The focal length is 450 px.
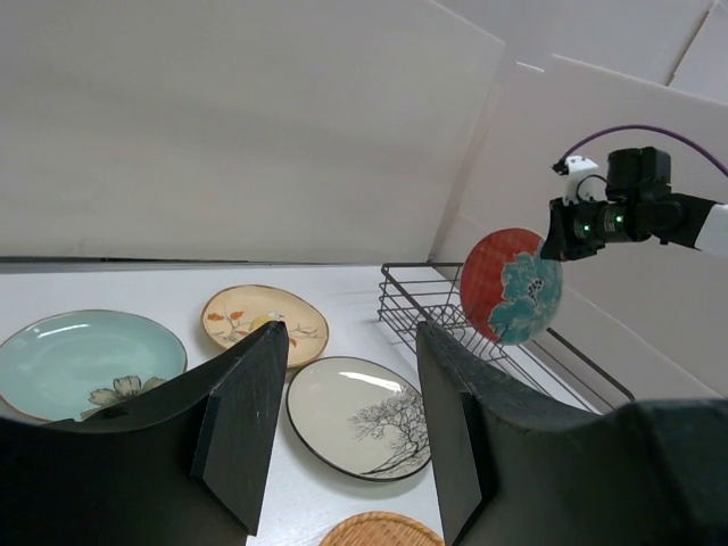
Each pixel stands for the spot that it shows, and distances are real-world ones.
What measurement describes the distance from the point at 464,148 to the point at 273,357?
40.47 inches

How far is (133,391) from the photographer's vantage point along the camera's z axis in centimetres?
51.9

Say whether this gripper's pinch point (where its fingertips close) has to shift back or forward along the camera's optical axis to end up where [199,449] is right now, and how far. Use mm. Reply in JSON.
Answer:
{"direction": "back", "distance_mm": 75}

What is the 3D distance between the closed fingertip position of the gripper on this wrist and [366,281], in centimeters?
81.7

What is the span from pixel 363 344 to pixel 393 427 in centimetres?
18.6

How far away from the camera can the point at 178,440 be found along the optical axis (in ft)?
0.218

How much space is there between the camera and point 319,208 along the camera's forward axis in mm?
921

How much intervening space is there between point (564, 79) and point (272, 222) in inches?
25.80

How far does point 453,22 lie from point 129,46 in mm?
585

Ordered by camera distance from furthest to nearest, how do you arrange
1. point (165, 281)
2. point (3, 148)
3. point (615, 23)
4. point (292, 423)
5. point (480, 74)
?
point (615, 23) > point (480, 74) > point (165, 281) > point (3, 148) > point (292, 423)

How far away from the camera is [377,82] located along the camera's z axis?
2.748ft

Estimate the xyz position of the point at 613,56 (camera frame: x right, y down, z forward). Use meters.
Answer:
(0.631, -0.572, 1.127)

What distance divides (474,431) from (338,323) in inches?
28.59

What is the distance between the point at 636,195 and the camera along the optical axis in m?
0.572

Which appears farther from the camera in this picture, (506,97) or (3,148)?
(506,97)

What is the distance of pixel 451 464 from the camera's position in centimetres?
9.1

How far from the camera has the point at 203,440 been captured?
0.250 feet

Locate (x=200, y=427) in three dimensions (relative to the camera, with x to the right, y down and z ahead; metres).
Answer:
(-0.028, 0.025, 0.075)

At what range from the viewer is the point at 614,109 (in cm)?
82.2

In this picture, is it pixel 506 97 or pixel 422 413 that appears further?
pixel 506 97

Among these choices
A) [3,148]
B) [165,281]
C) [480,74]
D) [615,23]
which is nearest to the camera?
[3,148]

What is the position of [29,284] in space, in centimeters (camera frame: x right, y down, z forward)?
(-47.3, 0.8, 61.6)

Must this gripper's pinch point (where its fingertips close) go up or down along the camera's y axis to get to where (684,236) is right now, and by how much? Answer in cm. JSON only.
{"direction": "up", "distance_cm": 6.7}

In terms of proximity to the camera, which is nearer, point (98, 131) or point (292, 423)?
point (292, 423)

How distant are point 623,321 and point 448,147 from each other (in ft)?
1.729

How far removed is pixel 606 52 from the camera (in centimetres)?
110.6

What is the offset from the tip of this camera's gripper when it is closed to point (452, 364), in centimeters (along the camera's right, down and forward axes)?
(2.5, 0.3, -5.0)
